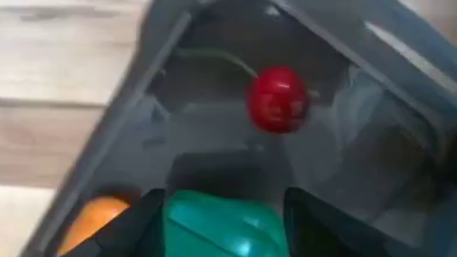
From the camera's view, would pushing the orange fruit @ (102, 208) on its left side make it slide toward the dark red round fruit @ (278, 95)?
yes

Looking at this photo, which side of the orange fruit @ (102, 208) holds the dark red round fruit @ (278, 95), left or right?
right

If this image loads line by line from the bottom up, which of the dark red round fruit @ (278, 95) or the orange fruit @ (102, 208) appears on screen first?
the orange fruit

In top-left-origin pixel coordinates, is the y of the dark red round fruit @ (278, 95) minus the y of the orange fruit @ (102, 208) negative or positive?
negative

